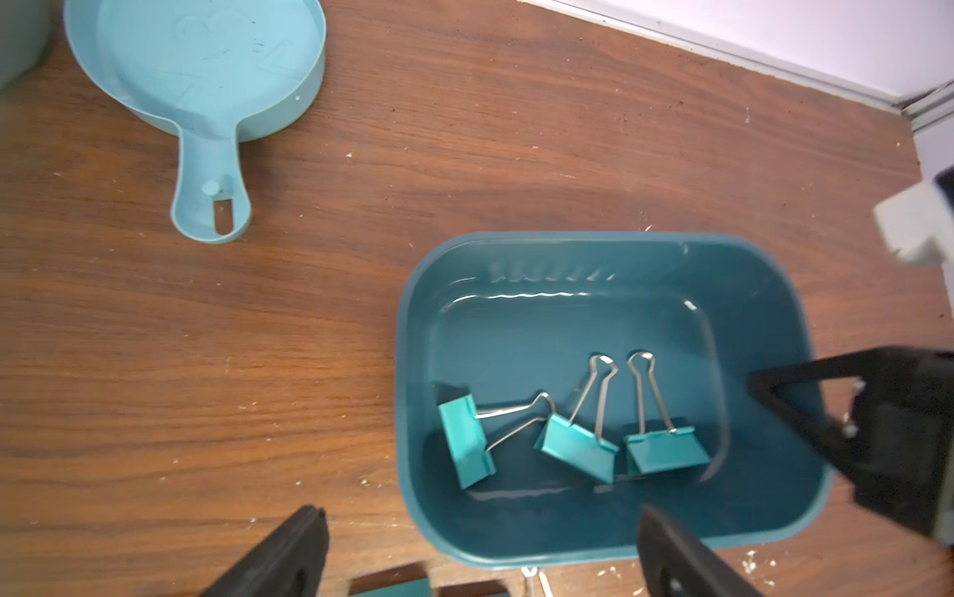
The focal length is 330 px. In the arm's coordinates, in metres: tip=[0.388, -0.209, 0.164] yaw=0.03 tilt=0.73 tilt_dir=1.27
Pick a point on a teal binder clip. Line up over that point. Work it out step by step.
Teal binder clip: pixel (657, 450)
Spot straight below the gripper: (420, 444)
Error right in the picture ≈ 0.174 m
Error up in the picture ≈ -0.009 m
Picture right, in the arm's axes = (cos(yaw), sin(yaw)) = (cos(0.03), sin(0.03)) = (1.000, 0.030)
Picture up, in the arm's axes = (-sin(yaw), cos(yaw)) = (-0.030, 1.000)
Move = error right × picture right + error up × picture up = 0.174 × (1.000, 0.030) + (-0.009) × (-0.030, 1.000) = (0.174, -0.004) m
Goal = tip + move = (0.388, -0.209) + (0.174, -0.004) = (0.562, -0.213) m
Distance to move = √(0.174² + (-0.004)²) = 0.174 m
Lined up already (within 0.02 m)? 0.174 ≥ 0.02, so no
